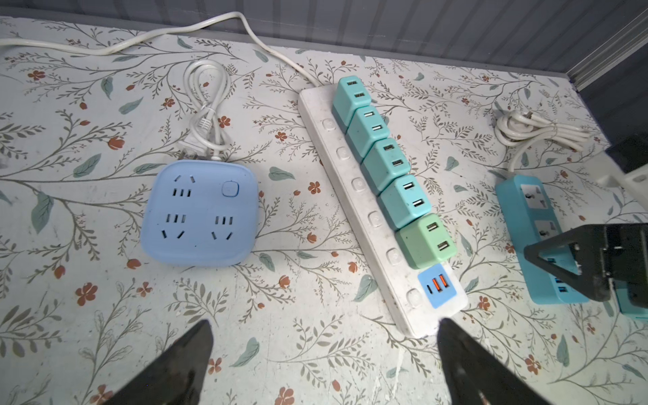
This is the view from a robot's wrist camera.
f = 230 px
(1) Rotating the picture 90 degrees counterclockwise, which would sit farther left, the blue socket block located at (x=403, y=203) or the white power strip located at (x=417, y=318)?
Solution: the blue socket block
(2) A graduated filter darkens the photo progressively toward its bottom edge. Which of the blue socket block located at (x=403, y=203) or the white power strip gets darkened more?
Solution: the white power strip
